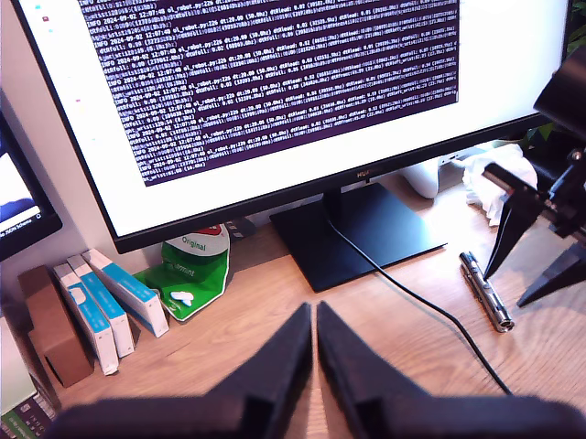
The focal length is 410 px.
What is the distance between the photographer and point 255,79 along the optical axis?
38.8 centimetres

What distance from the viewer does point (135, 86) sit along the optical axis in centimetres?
35.5

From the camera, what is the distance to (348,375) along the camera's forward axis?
0.282 ft

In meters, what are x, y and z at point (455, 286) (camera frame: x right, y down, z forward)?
(0.171, 0.067, 0.468)

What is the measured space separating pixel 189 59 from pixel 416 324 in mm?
335

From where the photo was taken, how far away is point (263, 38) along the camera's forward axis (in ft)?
1.230

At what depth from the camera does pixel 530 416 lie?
0.174 ft

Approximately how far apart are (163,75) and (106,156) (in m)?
0.088

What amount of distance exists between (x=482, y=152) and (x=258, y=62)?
0.374 metres

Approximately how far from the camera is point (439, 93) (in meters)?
0.460

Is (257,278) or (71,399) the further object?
(257,278)

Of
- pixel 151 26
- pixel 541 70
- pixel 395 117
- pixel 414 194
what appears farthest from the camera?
pixel 414 194

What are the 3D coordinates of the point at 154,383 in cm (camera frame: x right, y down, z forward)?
(-14.7, 15.4, 41.0)

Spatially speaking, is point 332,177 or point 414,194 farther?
point 414,194

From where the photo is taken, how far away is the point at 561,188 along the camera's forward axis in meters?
0.370

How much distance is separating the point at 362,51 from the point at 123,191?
26.8 cm

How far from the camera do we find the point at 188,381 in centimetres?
40.7
